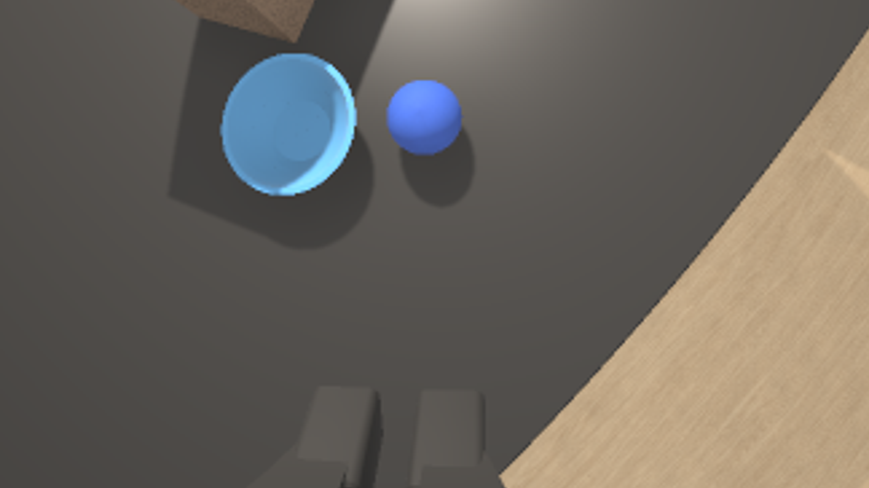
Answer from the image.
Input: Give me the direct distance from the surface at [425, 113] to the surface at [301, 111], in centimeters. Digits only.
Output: 9
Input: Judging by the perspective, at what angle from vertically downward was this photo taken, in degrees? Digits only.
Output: 8
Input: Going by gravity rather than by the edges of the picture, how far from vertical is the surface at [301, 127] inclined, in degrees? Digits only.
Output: 90
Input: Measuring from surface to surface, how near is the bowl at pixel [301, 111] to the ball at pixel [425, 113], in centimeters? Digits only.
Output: 2
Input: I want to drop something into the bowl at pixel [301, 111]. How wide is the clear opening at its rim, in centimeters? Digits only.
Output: 8
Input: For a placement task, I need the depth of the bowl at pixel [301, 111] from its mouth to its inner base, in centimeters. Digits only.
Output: 3
